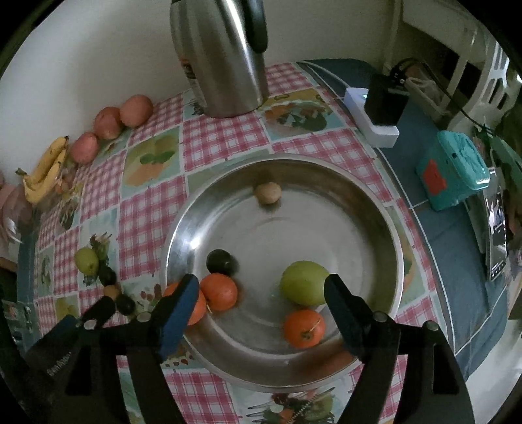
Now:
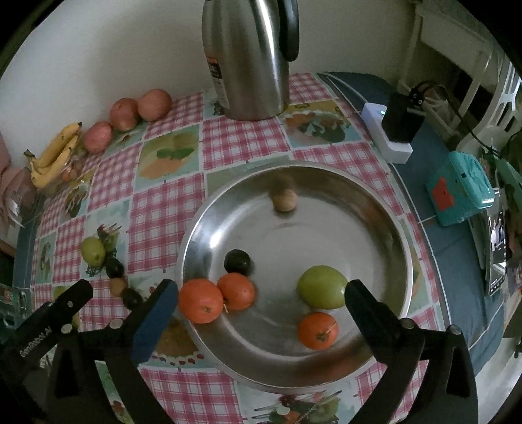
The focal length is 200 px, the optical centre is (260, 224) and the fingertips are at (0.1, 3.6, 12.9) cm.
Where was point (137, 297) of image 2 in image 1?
[130, 302]
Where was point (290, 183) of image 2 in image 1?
[270, 177]
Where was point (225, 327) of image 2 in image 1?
[212, 328]
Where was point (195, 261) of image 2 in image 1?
[179, 263]
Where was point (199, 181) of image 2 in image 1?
[181, 183]
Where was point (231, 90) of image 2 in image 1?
[208, 88]
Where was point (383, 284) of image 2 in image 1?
[372, 275]
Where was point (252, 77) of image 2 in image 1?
[227, 74]
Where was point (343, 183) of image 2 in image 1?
[324, 173]
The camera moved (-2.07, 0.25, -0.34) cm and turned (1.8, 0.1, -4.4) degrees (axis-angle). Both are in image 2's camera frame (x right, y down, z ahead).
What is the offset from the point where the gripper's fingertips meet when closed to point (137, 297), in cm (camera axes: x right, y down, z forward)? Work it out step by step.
Match in image 1: (130, 302)
Lens distortion: too large to triangulate
Depth by eye ≈ 19.0 cm
Right of the camera ≈ -14.2 cm
Down from the camera ≈ 8.5 cm
Offset = (right, down, depth) - fingertips = (-14.2, 8.5, 19.0) - (0.1, 3.6, 12.9) = (-14.3, 4.9, 6.1) cm
Between the fingers? no
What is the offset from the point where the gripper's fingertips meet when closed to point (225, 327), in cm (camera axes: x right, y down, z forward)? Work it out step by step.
Match in image 1: (212, 328)
Lens distortion: too large to triangulate
Depth by eye ≈ 17.7 cm
Right of the camera ≈ -3.4 cm
Down from the camera ≈ 10.3 cm
Offset = (right, down, depth) - fingertips = (-3.4, 10.3, 17.7) - (0.1, 3.6, 12.9) = (-3.5, 6.7, 4.8) cm
Between the fingers? no
